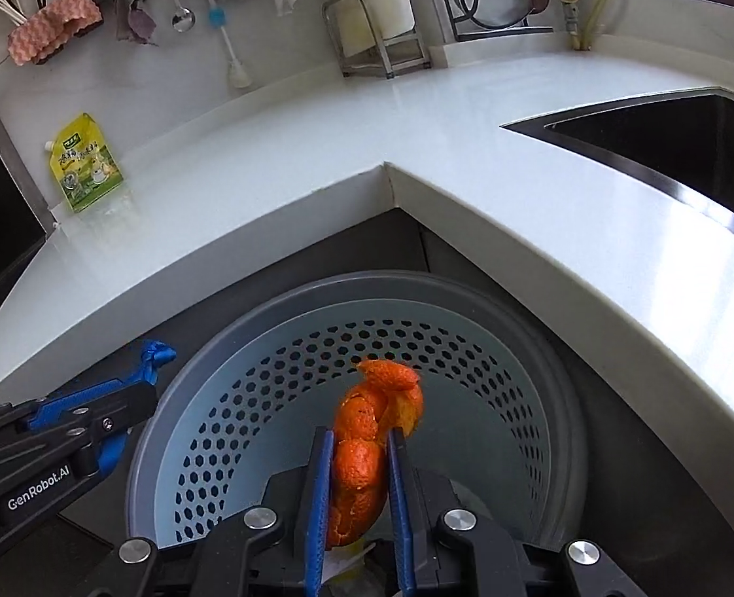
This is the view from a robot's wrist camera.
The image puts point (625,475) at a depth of 14.8 centimeters.
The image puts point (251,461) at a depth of 31.1 centimeters.
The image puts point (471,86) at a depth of 41.3 centimeters.
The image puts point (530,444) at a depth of 21.5 centimeters.
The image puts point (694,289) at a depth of 11.3 centimeters.
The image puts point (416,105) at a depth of 38.4 centimeters.
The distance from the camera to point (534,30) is 49.6 centimeters.
